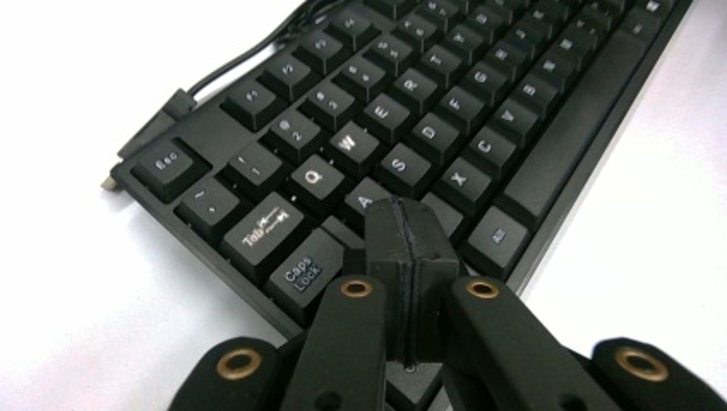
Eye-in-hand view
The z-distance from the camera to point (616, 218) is 5.9 inches.
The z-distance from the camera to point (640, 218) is 5.9 inches.
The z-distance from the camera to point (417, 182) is 5.0 inches.
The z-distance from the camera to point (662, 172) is 6.4 inches.
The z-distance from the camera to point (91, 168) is 5.6 inches.
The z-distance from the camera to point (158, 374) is 4.4 inches.
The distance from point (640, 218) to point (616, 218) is 0.4 inches.
